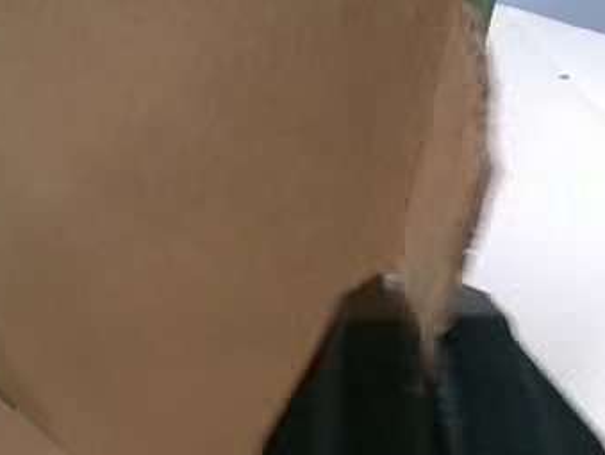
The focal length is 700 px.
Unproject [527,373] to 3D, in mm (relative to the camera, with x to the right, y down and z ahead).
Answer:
(22, 15, 69)

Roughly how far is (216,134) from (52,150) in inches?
2.38

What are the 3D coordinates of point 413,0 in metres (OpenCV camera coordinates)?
(0.017, -0.035, 0.107)

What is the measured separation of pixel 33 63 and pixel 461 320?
13.8 cm

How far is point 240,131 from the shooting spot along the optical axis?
0.139 meters

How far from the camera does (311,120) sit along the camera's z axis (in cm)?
12.8

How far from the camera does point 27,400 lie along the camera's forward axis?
0.861 feet

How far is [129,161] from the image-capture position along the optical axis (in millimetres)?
164

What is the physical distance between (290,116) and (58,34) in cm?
6.7

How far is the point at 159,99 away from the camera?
0.492 feet

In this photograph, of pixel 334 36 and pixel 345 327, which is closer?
pixel 345 327

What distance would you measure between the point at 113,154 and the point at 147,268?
29mm

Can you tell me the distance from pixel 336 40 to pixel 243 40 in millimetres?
21

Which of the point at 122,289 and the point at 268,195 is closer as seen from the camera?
the point at 268,195

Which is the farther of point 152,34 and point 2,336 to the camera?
point 2,336

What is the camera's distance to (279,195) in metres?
0.139

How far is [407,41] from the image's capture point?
0.362 feet

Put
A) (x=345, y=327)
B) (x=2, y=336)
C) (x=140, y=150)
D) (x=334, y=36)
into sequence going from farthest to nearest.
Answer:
(x=2, y=336) > (x=140, y=150) > (x=334, y=36) > (x=345, y=327)

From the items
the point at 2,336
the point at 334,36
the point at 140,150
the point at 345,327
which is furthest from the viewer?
the point at 2,336

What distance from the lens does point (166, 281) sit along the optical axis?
0.565 feet

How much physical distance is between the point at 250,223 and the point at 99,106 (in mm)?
48

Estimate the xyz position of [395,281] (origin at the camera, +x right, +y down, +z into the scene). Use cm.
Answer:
(1.1, 0.7, 8.6)

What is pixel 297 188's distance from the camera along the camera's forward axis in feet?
0.444
